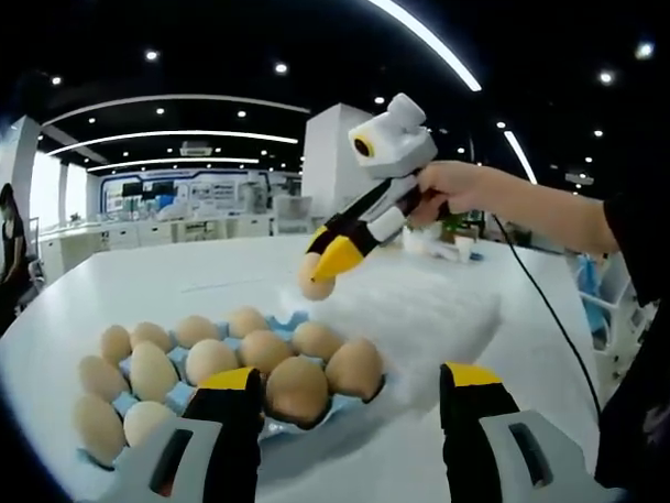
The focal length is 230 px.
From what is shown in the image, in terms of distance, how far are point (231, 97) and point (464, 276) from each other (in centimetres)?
410.1

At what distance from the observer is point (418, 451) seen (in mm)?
105

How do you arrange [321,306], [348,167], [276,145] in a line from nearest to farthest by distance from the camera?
1. [321,306]
2. [348,167]
3. [276,145]

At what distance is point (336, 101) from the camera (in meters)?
3.360

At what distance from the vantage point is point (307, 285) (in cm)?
22.1

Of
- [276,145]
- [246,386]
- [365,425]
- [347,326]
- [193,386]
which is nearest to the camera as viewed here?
[246,386]

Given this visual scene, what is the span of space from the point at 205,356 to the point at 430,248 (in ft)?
2.643

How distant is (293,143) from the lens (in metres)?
5.289

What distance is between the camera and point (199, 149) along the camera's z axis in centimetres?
508.9

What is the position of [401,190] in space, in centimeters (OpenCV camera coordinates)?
(6.2, -5.8, 21.2)

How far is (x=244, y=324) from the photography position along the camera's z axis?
0.195 meters

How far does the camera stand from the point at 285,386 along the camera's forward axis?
119mm

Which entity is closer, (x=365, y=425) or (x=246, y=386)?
(x=246, y=386)

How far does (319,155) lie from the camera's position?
12.019 ft

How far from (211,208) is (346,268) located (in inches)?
130.54

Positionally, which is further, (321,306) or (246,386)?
(321,306)

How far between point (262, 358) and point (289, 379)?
32 mm

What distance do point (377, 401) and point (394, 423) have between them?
0.023m

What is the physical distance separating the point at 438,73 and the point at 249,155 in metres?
4.932

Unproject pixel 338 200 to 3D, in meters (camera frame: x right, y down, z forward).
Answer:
(0.046, -0.751, 3.424)

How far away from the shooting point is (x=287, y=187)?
5775 millimetres

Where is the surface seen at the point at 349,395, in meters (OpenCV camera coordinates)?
(0.009, 0.095, 0.133)

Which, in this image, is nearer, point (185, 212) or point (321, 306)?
point (321, 306)
